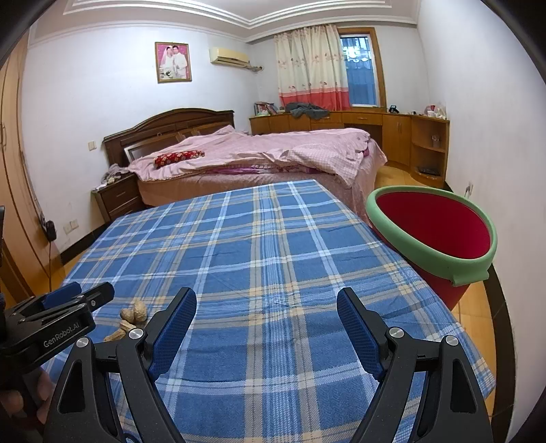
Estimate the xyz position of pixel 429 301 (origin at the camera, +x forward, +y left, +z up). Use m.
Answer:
(0.152, -0.155, -0.066)

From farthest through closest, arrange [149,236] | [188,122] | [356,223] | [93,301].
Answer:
1. [188,122]
2. [149,236]
3. [356,223]
4. [93,301]

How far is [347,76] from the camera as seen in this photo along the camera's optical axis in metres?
2.55

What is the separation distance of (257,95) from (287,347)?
4.27 metres

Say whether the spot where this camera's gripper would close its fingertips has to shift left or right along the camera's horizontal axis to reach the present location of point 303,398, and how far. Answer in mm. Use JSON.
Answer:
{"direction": "right", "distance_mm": 23}

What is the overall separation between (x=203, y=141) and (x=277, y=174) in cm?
163.1

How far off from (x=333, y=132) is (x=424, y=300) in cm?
219.2

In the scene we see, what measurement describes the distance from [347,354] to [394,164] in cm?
310.4

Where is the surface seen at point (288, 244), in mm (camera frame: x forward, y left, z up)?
(280, -26, -15)

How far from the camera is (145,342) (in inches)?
2.51

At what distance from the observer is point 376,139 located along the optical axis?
2.60 meters

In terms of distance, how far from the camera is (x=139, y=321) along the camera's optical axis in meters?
0.18

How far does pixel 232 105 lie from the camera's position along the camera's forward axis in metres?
2.96

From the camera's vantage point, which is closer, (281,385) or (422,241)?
(281,385)

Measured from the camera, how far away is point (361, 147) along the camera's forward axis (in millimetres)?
1265

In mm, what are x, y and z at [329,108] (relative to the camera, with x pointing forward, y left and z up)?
(2872, -976, 2003)

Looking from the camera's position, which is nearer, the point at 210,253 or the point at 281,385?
the point at 281,385

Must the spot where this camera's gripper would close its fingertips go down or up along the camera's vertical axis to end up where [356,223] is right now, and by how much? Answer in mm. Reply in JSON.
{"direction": "up", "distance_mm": 52}

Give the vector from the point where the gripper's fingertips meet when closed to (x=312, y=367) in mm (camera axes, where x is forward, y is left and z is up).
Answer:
(1, -32, -63)

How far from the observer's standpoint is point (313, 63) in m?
2.56

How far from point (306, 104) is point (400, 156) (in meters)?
1.69

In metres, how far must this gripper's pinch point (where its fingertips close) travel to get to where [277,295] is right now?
0.08

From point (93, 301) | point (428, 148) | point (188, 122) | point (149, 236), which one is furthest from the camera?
point (188, 122)

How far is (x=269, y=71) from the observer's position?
10.008 feet

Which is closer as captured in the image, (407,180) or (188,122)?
(407,180)

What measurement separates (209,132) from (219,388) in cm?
299.6

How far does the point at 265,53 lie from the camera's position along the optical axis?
2.85 meters
